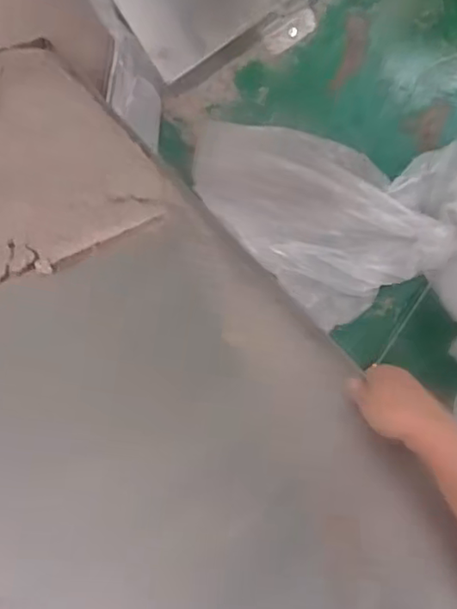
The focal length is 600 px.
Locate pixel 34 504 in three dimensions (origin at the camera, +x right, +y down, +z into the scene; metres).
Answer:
(-0.172, 0.184, 0.548)

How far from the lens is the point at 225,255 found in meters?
0.757

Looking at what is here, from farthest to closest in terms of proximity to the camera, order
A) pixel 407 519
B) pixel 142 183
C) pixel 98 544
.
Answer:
pixel 142 183
pixel 98 544
pixel 407 519

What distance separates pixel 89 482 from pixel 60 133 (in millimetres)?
564

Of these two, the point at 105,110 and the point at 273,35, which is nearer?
the point at 105,110

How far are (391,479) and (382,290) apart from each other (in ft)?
2.264

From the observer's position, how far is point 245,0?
118.6 cm

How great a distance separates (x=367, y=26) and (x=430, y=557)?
3.322 feet

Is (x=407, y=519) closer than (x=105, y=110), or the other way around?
(x=407, y=519)

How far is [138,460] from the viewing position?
582 millimetres

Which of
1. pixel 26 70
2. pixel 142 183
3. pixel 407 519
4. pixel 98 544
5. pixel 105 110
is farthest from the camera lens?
pixel 26 70

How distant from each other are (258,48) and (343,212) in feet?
1.091

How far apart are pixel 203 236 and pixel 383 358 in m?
0.517

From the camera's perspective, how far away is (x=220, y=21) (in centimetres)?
122.4

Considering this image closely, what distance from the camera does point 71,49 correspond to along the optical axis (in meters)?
1.144

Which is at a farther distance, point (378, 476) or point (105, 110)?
point (105, 110)

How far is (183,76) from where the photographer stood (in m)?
1.140

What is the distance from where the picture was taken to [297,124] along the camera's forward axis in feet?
3.972

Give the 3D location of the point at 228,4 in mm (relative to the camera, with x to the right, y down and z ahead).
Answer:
(11, -540, 1209)

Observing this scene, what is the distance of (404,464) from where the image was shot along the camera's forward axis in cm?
50.6

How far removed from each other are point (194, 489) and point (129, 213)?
39.7 centimetres

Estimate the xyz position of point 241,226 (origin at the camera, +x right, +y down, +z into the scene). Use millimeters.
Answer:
(30, -129, 1099)

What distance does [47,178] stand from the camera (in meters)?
0.881
